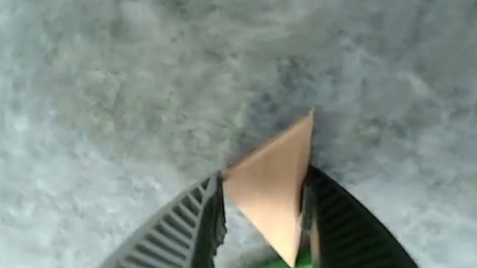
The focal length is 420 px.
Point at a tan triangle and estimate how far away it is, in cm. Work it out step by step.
Position in the image: (273, 187)
Endpoints: (223, 179), (301, 188)
Size in the image = √((301 − 223)² + (188 − 179)²) = 79 px
Actual size ≈ 2.2 cm
Distance from the camera = focal length × actual size / size in the image = 420 × 2.2 / 79 = 11.7 cm
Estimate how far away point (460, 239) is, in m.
0.124
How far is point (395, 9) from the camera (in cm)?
10.0
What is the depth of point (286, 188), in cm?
11.7
